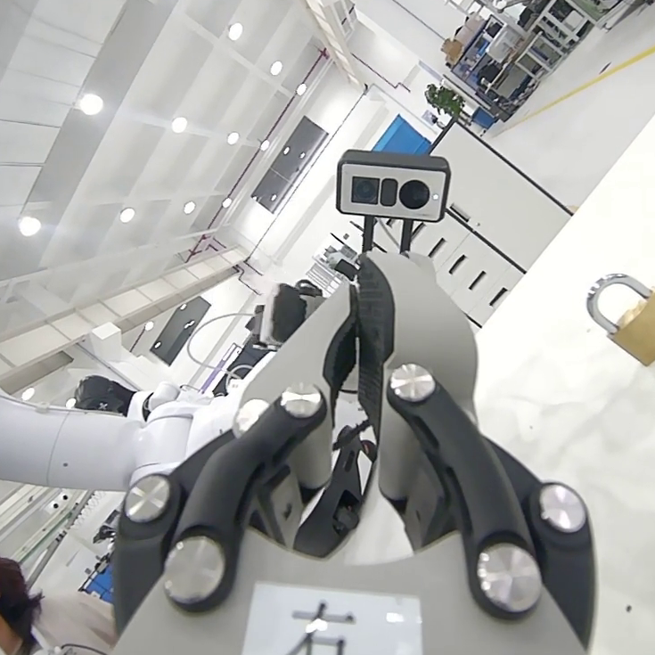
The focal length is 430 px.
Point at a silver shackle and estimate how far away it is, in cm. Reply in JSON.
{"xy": [640, 289], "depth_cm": 28.7}
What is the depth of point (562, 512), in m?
0.07
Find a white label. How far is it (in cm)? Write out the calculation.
Position in the image: (312, 642)
Edge pixels: (245, 635), (422, 653)
Size in the image = √((422 − 245)² + (653 − 635)²) = 178 px
True size ≈ 2.2 cm
Distance = focal length × true size ÷ size in the image = 430 × 2.2 ÷ 178 = 5.3 cm
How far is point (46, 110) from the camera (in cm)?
334.3
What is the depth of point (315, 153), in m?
6.44
